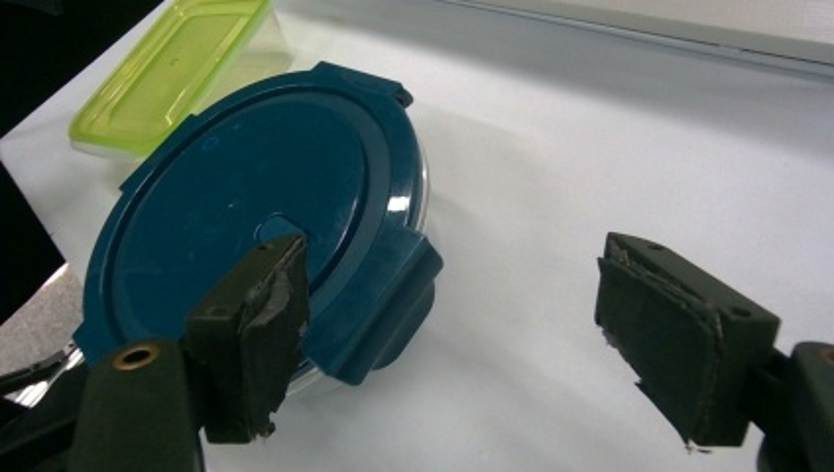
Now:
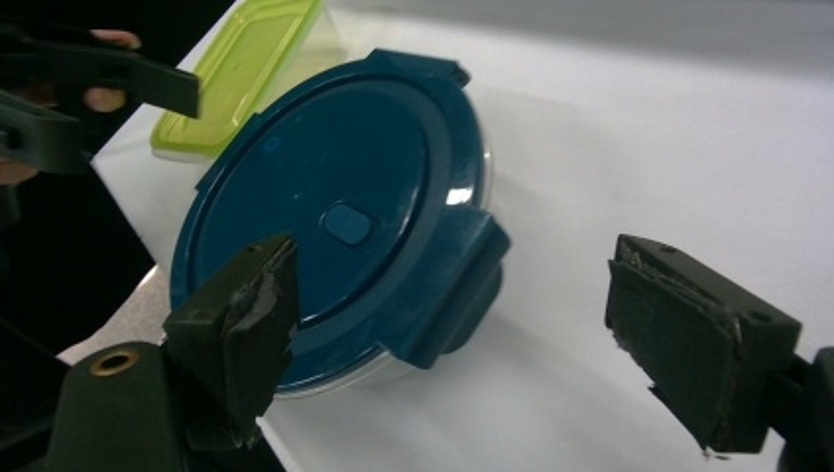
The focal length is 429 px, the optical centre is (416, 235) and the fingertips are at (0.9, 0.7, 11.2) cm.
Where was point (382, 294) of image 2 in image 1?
[315, 309]
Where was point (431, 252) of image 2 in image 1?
[366, 269]
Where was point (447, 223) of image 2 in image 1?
[382, 241]
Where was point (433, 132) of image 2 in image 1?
[374, 150]
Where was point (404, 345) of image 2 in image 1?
[334, 361]
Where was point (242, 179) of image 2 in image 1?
[174, 182]
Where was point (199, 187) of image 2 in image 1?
[125, 186]
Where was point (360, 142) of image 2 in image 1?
[301, 154]
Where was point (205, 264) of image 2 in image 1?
[126, 265]
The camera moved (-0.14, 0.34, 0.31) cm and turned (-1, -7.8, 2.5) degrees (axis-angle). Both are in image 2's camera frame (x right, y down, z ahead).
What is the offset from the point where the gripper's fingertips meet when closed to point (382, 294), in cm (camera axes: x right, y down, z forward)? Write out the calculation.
Same point in image 1: (315, 309)
Lens distortion: small
With the camera's turn undone = (315, 309) rotated by (1, 7.8, -2.5) degrees = (378, 303)
Disparity in y = 303 - 294 = 9 px, too small to triangulate
Depth by eye ≈ 13.1 cm
Right of the camera = (x - centre x) × depth / focal length = (382 - 416) × 13.1 / 429 = -1.0 cm
Down from the camera = (y - centre y) × depth / focal length = (294 - 235) × 13.1 / 429 = 1.8 cm
From the fingertips = (right, down, depth) - fingertips = (-1.0, 1.8, 13.1) - (0.9, 0.7, 11.2) = (-1.9, 1.1, 1.9) cm
Is that point where the fingertips would close? maybe
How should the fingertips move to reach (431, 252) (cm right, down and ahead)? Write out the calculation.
Same point in image 1: (366, 269)
Lens distortion: small
With the camera's turn undone = (366, 269) rotated by (1, 7.8, -2.5) degrees = (426, 262)
Disparity in y = 262 - 252 = 10 px
Pixels from centre = 262 - 235 = 27 px
Depth = (focal length × move down - pixels from centre × move ahead) / disparity = (429 × 0.34 - 27 × 0.31) / 10 = (145.86 - 8.37) / 10 = 137.49 / 10 = 13.7 cm
Right of the camera = (x - centre x) × depth / focal length = (431 - 416) × 13.7 / 429 = 0.5 cm
Down from the camera = (y - centre y) × depth / focal length = (252 - 235) × 13.7 / 429 = 0.5 cm
From the fingertips = (right, down, depth) - fingertips = (0.5, 0.5, 13.7) - (0.9, 0.7, 11.2) = (-0.4, -0.2, 2.5) cm
Is that point where the fingertips would close? no
